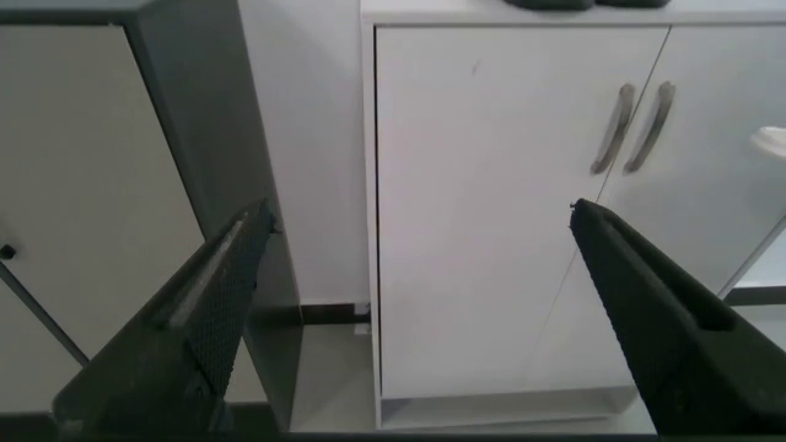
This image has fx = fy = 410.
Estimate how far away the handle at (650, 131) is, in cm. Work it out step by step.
Real span ~ 8.2 cm
Opposite edges: (632, 173), (671, 84)
Span in the image = sqrt((671 - 632)**2 + (173 - 84)**2) = 97 px
Distance from the camera = focal length * real span / span in the image = 410 * 8.2 / 97 = 34.7 cm
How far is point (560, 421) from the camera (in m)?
0.751
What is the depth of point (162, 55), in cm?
29.7
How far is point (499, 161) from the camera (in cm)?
35.7
